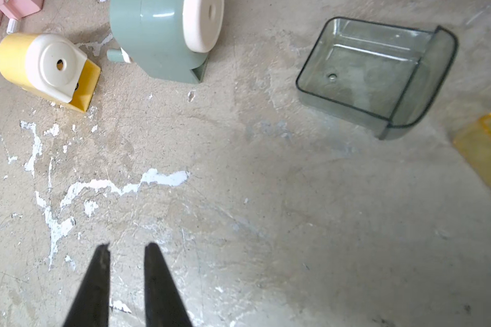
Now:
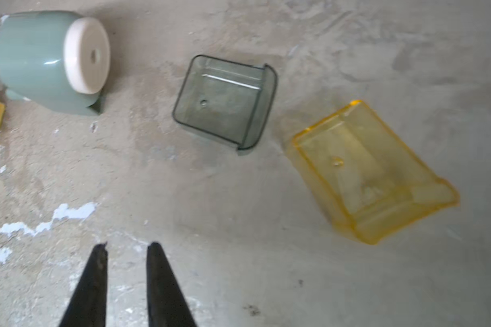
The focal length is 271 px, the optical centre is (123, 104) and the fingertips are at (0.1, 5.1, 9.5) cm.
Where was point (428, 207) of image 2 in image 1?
out of view
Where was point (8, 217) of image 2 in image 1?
[96, 174]
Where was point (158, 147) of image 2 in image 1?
[267, 122]
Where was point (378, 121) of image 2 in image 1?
out of view
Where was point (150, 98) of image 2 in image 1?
[260, 69]
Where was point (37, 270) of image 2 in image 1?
[122, 228]
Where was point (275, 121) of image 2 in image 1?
[440, 104]
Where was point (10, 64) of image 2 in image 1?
[124, 16]
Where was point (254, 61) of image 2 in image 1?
[417, 27]
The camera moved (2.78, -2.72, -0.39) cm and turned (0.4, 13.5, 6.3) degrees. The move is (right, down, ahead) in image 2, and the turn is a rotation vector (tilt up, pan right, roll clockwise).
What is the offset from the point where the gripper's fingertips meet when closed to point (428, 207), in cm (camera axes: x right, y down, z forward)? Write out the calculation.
Same point in image 1: out of view, so can't triangulate
Estimated depth ≈ 13.6 cm
Right of the camera ≈ 15.4 cm
Down from the camera ≈ 4.8 cm
Offset = (right, down, depth) - fingertips = (15.4, 4.8, 13.6) - (0.1, 5.1, 9.5) = (15.3, -0.3, 4.1) cm
Would the fingertips close on that exact spot? no
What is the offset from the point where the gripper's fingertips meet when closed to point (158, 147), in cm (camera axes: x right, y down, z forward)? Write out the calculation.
Same point in image 1: (267, 122)
Lens distortion: small
Corrected for the turn = (267, 122) rotated by (-0.4, -13.5, -6.3) degrees = (194, 111)
Disparity in x = 194 - 158 = 36 px
Pixels from centre = 194 - 123 = 71 px
Depth = (focal length × move right - pixels from centre × move ahead) / disparity = (271 × 2.78 - 71 × (-0.39)) / 36 = (753.38 - (-27.69)) / 36 = 781.07 / 36 = 21.7 cm
Right of the camera ≈ 2.8 cm
Down from the camera ≈ 3.2 cm
Offset = (right, down, depth) - fingertips = (2.8, 3.2, 21.7) - (0.1, 5.1, 9.5) = (2.7, -1.9, 12.2) cm
Would the fingertips close on that exact spot? no
